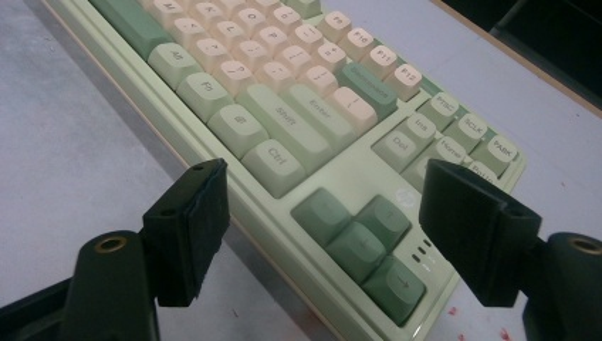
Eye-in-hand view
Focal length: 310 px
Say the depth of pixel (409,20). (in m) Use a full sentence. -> Seen from the camera, pixel (409,20) lies at a depth of 0.327 m.
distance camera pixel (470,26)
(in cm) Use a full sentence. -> Relative to the camera, pixel (470,26) sits at a depth of 42.3 cm.
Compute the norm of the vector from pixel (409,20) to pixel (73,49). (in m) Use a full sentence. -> distance from pixel (409,20) to pixel (73,49) is roughly 0.303 m
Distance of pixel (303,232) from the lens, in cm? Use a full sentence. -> The estimated depth of pixel (303,232) from the camera is 11.9 cm.
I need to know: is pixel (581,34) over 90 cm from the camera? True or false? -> True.
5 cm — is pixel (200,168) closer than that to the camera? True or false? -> False.
